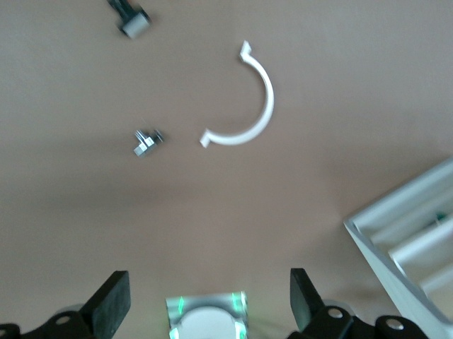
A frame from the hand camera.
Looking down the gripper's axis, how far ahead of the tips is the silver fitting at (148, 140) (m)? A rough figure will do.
approx. 0.35 meters
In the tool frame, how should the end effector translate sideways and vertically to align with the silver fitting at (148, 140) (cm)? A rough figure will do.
left by 14 centimeters, up by 9 centimeters
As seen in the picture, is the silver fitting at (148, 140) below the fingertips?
no
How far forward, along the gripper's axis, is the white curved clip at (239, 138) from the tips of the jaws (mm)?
approx. 366 millimeters
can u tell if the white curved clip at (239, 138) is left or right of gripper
right
